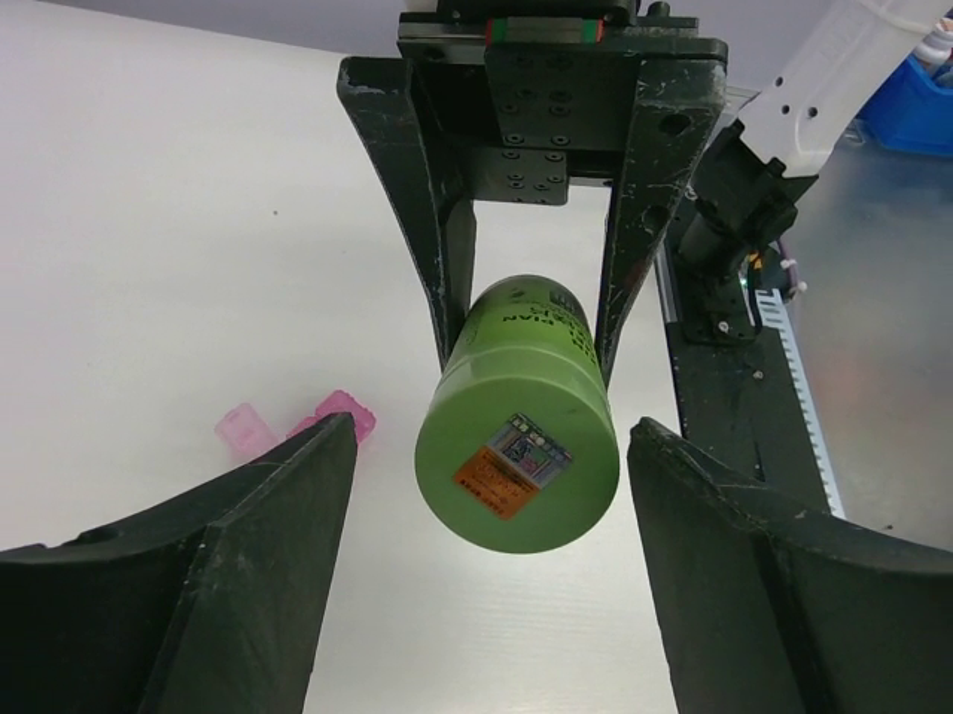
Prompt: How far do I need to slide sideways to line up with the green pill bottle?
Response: Right 0.7 cm

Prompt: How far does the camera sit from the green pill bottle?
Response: Approximately 13.6 cm

